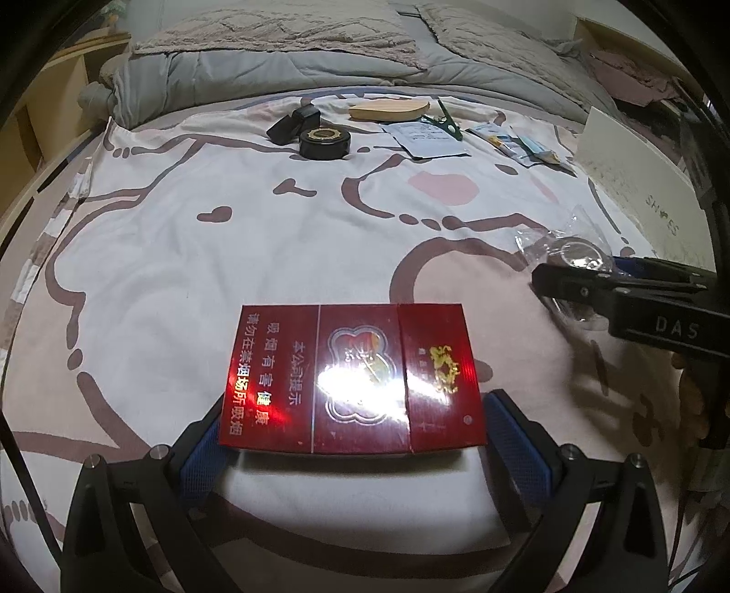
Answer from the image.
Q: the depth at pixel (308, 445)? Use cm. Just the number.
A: 7.6
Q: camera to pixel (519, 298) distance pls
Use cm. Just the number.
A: 13.6
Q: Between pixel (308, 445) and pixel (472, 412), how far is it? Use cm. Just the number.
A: 5.3
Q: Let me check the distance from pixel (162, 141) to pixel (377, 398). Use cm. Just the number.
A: 33.1
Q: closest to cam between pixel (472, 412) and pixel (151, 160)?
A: pixel (472, 412)
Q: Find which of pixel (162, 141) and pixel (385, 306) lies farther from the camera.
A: pixel (162, 141)
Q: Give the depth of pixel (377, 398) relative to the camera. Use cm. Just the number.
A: 8.5
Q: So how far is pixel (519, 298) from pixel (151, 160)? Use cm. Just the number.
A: 34.6
